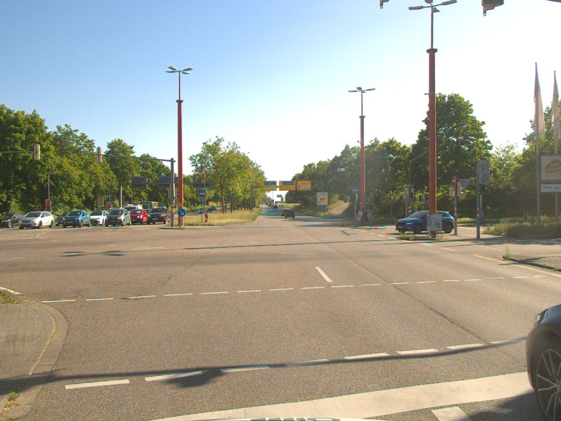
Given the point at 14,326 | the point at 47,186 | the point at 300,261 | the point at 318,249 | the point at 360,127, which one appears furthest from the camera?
the point at 47,186

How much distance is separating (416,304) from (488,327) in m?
1.87

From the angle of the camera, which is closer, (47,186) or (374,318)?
(374,318)

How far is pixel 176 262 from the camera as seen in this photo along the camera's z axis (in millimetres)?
16361

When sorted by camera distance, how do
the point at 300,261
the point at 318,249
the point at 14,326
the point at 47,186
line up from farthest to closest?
the point at 47,186
the point at 318,249
the point at 300,261
the point at 14,326

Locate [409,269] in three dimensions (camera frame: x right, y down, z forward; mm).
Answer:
(3397, 1480, 15008)

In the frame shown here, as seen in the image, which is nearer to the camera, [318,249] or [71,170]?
[318,249]

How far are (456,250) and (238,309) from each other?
14422 millimetres

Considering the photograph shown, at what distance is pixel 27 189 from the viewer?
252 feet

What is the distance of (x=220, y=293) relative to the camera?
10524 mm

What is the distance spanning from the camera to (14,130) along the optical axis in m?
61.7

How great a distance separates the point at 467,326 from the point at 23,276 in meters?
9.75

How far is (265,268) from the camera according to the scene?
15.0m

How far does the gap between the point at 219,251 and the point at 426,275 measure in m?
8.69

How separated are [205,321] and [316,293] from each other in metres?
3.33

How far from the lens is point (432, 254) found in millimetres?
19439

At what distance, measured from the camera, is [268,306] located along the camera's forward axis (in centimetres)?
925

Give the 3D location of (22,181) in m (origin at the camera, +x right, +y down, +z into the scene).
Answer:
(-35.83, -3.79, 77.91)

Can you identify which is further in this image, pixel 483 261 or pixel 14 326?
pixel 483 261

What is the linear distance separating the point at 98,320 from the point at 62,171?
240 feet

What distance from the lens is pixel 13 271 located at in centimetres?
1378

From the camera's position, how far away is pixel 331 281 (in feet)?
40.5

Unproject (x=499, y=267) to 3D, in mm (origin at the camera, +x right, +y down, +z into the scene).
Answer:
(5977, 1491, 15647)
